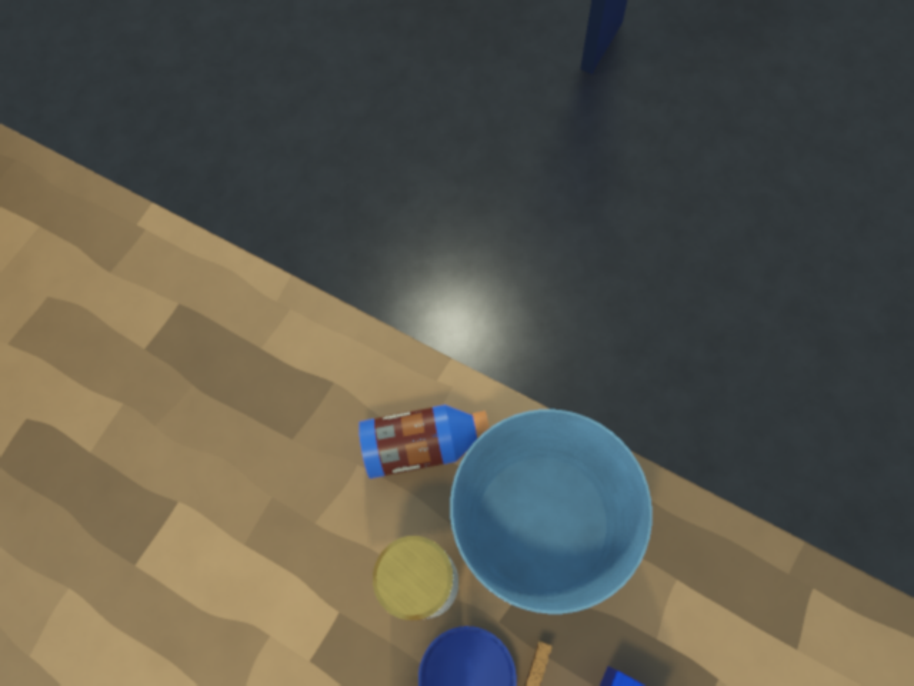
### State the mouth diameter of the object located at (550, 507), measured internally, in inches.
~6in

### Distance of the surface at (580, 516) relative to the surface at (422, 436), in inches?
~7in

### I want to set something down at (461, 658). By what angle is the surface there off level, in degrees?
~0 deg

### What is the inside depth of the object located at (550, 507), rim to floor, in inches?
~4in

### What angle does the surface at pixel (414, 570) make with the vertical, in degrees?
~90 deg

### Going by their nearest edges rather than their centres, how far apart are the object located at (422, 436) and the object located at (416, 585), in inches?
~3in

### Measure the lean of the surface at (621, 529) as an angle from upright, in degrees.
~16 deg

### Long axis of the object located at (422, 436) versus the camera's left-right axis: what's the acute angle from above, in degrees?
~11 deg

